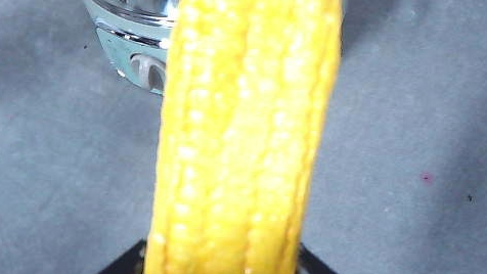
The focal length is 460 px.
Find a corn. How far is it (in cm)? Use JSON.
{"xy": [254, 55], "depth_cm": 9.5}
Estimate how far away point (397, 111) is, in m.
0.426
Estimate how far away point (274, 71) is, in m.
0.095
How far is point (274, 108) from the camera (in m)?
0.096
